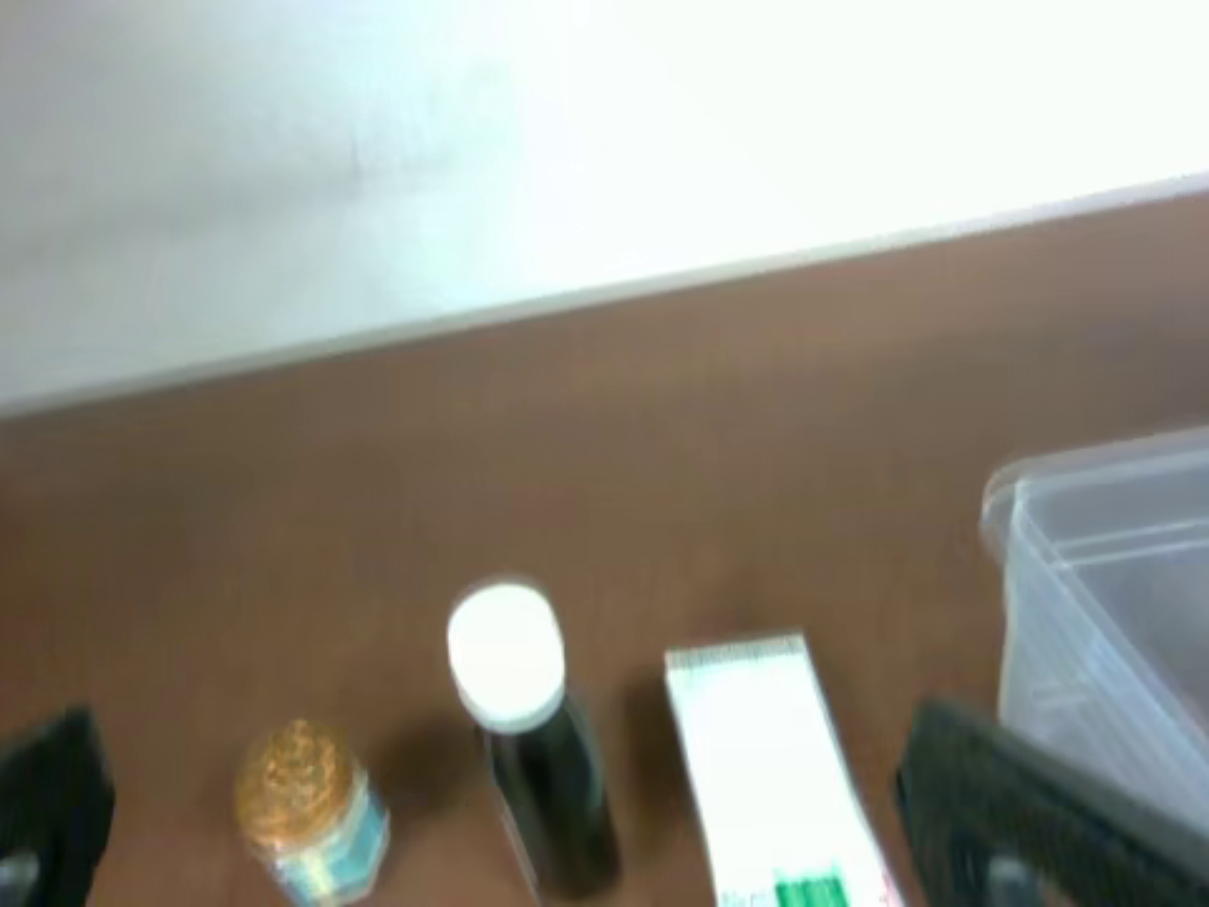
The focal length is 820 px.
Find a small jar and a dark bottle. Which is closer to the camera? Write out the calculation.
Small jar: at (311, 810), depth ≈ 26.1 cm
Dark bottle: at (505, 643), depth ≈ 21.7 cm
Compare the depths: 21.7 < 26.1
Answer: dark bottle
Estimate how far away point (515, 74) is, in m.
0.549
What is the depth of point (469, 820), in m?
0.299
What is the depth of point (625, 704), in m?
0.325
